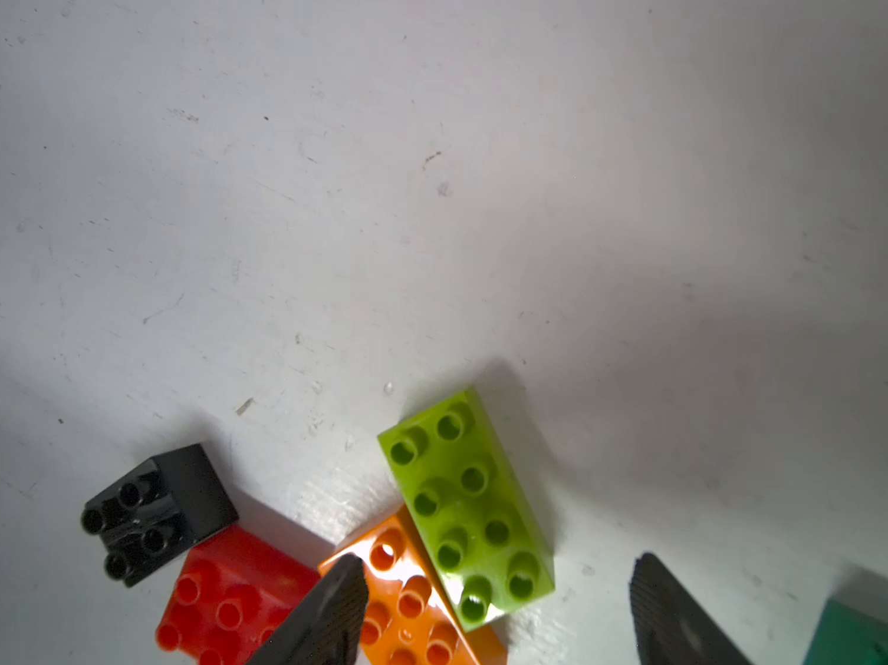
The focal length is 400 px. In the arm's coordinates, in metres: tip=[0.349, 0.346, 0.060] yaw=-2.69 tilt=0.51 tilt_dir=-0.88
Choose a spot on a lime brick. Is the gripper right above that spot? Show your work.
Lime brick: at (464, 508)
Going straight down, the gripper lands at: (510, 530)
Error right in the image ≈ -0.015 m
Error up in the image ≈ 0.006 m
Image right, in the arm's axes = (cos(yaw), sin(yaw)) = (cos(-2.69), sin(-2.69)) = (-0.900, -0.436)
Image up, in the arm's axes = (-sin(yaw), cos(yaw)) = (0.436, -0.900)
Move = error right × image right + error up × image up = -0.015 × (-0.900, -0.436) + 0.006 × (0.436, -0.900) = (0.016, 0.001) m
Target = tip + move = (0.349, 0.346) + (0.016, 0.001) = (0.365, 0.347) m
Length of the move = √(0.016² + 0.001²) = 0.016 m
Lined up (within 0.02 m)? 0.016 < 0.02, so yes
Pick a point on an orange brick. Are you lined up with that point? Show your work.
Orange brick: at (420, 616)
Going straight down, the gripper lands at: (510, 530)
Error right in the image ≈ -0.028 m
Error up in the image ≈ -0.025 m
Image right, in the arm's axes = (cos(yaw), sin(yaw)) = (cos(-2.69), sin(-2.69)) = (-0.900, -0.436)
Image up, in the arm's axes = (-sin(yaw), cos(yaw)) = (0.436, -0.900)
Move = error right × image right + error up × image up = -0.028 × (-0.900, -0.436) + (-0.025) × (0.436, -0.900) = (0.014, 0.035) m
Target = tip + move = (0.349, 0.346) + (0.014, 0.035) = (0.363, 0.381) m
Length of the move = √(0.014² + 0.035²) = 0.038 m
Lined up (within 0.02 m)? 0.038 ≥ 0.02, so no
